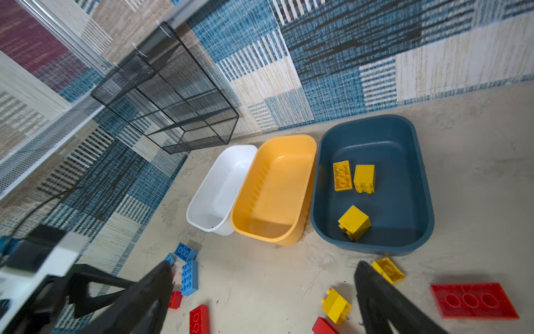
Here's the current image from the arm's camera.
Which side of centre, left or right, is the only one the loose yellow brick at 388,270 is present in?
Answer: right
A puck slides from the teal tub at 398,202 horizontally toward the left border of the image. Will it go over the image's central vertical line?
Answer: yes
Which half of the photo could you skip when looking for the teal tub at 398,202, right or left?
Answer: left
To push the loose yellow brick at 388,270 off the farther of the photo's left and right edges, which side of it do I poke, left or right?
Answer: right
